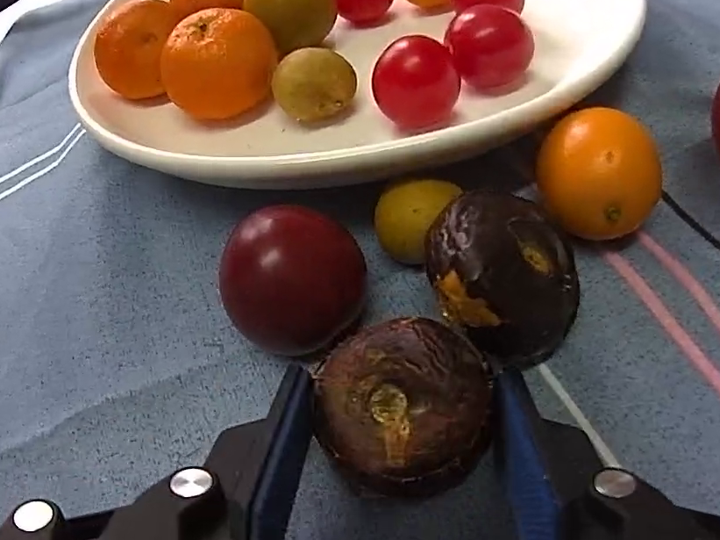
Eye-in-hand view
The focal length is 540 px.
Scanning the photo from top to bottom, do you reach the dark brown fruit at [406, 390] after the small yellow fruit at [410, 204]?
yes
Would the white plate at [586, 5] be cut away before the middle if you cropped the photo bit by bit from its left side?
no
